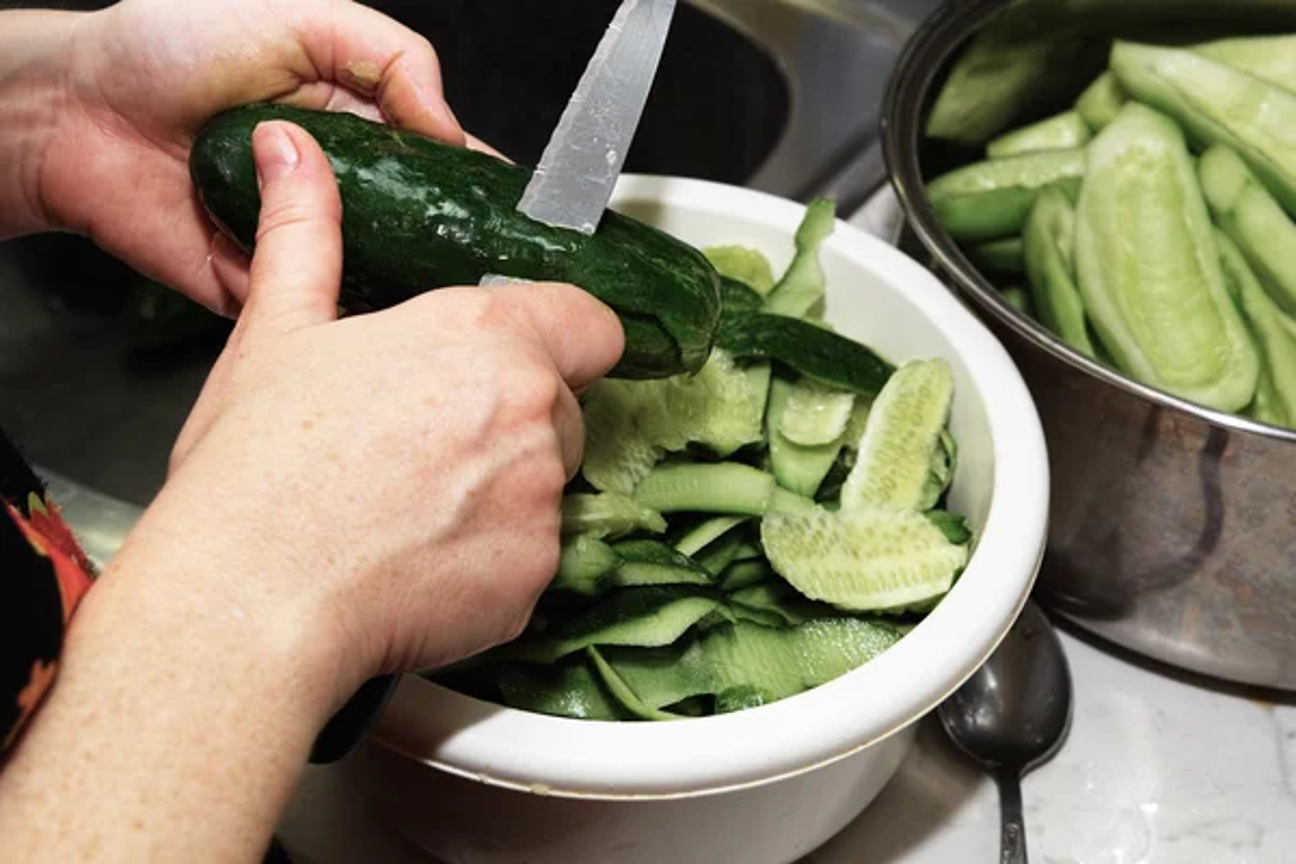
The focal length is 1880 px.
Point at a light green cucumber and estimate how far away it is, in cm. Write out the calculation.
Position in the image: (1158, 266)
Edge pixels: (1113, 124), (1204, 405)
Apparent size = sqrt((1204 - 1113)^2 + (405 - 124)^2) = 295 px
Physical size: about 11.0 cm
Distance = focal length * physical size / apparent size = 1880 * 11.0 / 295 = 70.1 cm
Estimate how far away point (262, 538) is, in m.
0.437
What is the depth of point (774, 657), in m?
0.580
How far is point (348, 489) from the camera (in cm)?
44.7
